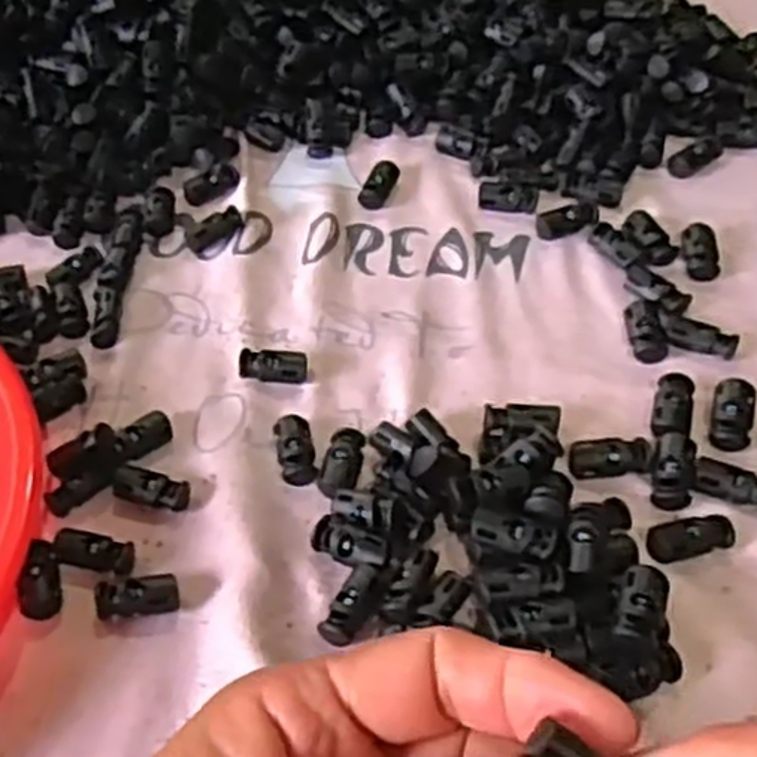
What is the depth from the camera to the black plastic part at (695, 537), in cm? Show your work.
Edge pixels: (645, 548), (734, 528)
Physical span across the view ≈ 3.1 cm
Span in the image = √((734 - 645)² + (548 - 528)²) = 91 px
Focal length ≈ 990 px
Distance = focal length × physical span / span in the image = 990 × 3.1 / 91 = 33.7 cm
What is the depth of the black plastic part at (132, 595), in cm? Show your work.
Edge pixels: (94, 605), (180, 591)
Physical span across the view ≈ 2.9 cm
Span in the image = √((180 - 94)² + (605 - 591)²) = 87 px
Distance = focal length × physical span / span in the image = 990 × 2.9 / 87 = 33.0 cm
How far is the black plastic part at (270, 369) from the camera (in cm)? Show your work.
Edge pixels: (238, 364), (309, 368)
Physical span across the view ≈ 2.8 cm
Span in the image = √((309 - 238)² + (368 - 364)²) = 71 px
Distance = focal length × physical span / span in the image = 990 × 2.8 / 71 = 39.0 cm
